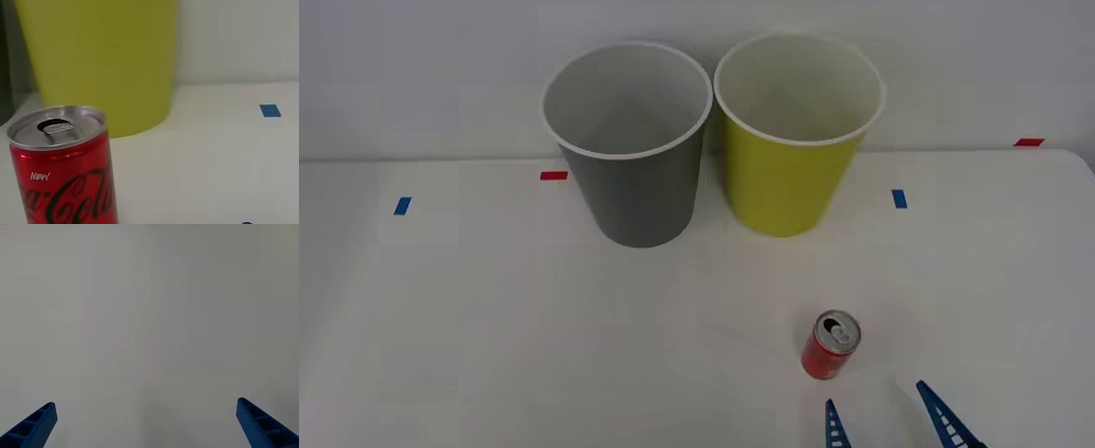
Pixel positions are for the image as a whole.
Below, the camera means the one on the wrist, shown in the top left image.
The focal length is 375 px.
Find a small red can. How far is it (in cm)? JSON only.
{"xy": [67, 200], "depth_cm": 18.2}
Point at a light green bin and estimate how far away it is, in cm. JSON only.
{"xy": [99, 5], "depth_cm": 34.3}
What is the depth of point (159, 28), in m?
0.379
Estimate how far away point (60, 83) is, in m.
0.396
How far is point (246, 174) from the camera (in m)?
0.318
